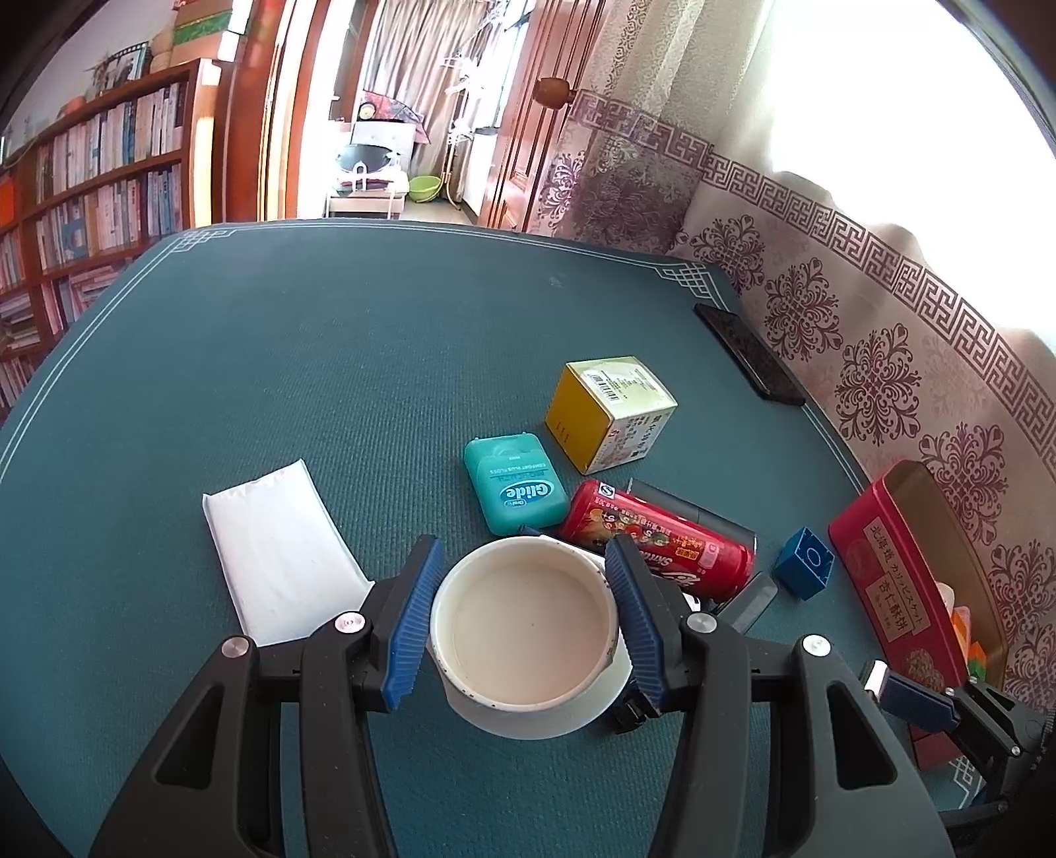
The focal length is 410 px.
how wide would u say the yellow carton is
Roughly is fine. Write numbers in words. seven centimetres
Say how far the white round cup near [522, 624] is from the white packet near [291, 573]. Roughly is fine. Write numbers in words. nine centimetres
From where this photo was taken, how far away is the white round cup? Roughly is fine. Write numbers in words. ten centimetres
